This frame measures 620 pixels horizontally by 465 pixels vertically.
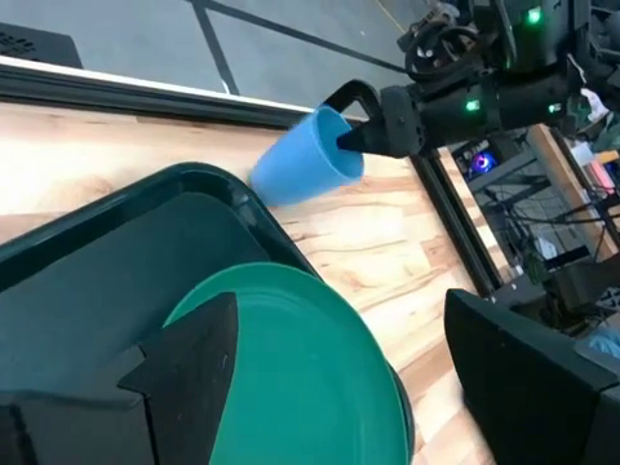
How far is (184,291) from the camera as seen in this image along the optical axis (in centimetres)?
34.7

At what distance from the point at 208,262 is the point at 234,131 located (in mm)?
179

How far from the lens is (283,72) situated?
2.302 meters

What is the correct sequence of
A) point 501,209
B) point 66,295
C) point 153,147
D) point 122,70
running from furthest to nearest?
point 501,209, point 122,70, point 153,147, point 66,295

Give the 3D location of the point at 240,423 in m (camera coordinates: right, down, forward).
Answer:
(-0.054, 0.147, 0.320)

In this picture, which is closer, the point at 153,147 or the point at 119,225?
the point at 119,225

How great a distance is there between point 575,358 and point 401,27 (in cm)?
462.0

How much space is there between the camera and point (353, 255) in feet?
1.720

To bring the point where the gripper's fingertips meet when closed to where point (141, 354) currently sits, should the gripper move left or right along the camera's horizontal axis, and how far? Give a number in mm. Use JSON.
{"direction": "left", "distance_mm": 37}

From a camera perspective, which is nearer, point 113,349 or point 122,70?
point 113,349

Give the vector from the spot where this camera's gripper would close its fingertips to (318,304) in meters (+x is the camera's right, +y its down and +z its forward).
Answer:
(0.000, 0.049, 0.296)

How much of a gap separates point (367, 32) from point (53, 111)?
3539 mm

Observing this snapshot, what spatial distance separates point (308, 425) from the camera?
14.16 inches

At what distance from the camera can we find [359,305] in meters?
0.492

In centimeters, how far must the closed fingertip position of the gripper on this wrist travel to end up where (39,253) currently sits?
25.3

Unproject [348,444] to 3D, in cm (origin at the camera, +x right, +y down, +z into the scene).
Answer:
(3.4, 19.3, 37.6)

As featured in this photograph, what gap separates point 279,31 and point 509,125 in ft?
7.921

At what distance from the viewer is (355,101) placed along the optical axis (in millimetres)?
701

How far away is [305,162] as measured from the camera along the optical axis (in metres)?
0.405

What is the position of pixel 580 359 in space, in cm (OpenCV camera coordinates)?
(4.4, 2.1, 6.8)

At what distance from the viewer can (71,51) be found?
0.716 metres

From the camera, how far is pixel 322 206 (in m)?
0.528

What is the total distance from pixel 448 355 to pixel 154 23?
1.815 metres

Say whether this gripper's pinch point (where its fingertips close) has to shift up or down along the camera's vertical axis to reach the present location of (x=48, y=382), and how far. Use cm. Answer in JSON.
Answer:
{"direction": "down", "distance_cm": 7.5}

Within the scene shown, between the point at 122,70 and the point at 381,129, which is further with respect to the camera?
the point at 122,70

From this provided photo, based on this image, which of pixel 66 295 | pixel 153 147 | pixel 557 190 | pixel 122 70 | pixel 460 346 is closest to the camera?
pixel 460 346

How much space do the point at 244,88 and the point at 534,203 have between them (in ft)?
6.976
